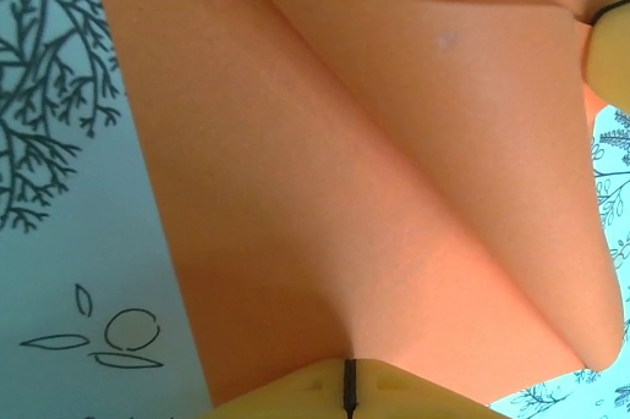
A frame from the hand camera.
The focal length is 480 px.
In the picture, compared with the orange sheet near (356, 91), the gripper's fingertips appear lower.
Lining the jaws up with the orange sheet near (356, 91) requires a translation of 0 centimetres right and 6 centimetres up.
